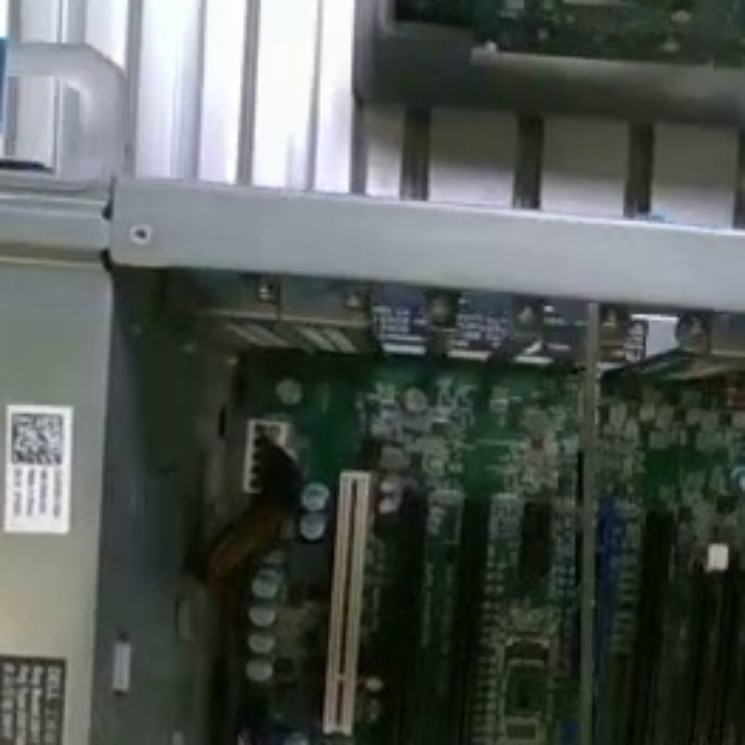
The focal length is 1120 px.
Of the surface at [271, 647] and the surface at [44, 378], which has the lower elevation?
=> the surface at [271, 647]
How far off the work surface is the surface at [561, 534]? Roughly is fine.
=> about 17mm
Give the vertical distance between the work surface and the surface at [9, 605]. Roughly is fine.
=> about 163mm
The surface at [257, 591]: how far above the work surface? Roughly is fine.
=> about 20mm
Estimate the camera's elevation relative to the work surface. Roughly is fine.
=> about 393mm
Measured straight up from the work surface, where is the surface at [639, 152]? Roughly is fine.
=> about 0mm
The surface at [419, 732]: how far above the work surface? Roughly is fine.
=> about 16mm
